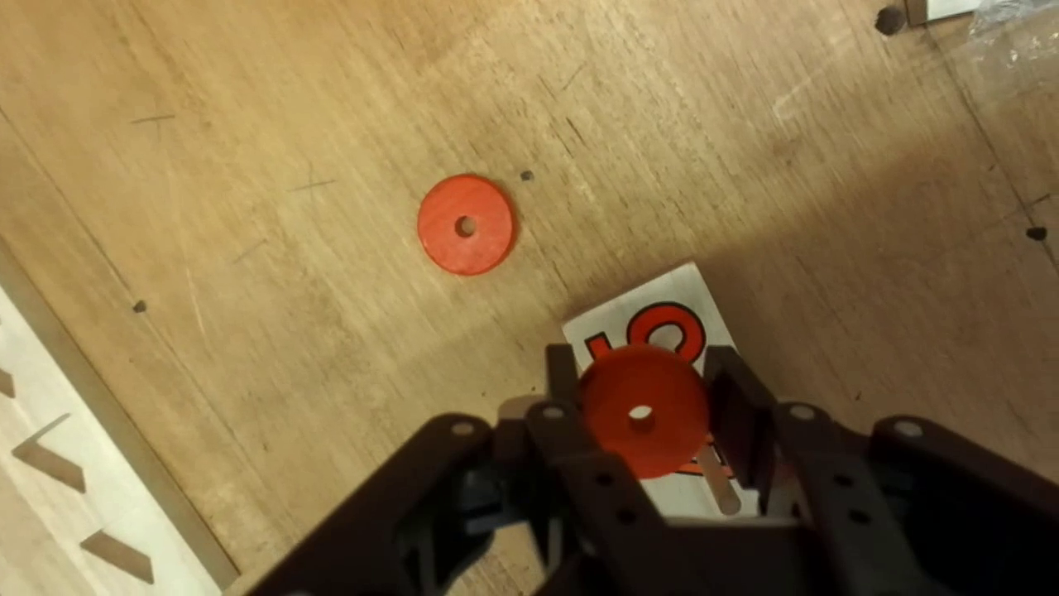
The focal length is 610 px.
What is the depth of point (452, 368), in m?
0.242
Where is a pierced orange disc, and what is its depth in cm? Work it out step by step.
Position in the image: (465, 209)
Edge pixels: (466, 175), (466, 275)
Size in the image = 275 - 175 = 100 px
Actual size: about 3.6 cm
Depth = focal length * actual size / size in the image = 610 * 3.6 / 100 = 22.0 cm
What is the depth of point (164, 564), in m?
0.258
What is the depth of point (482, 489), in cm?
11.5
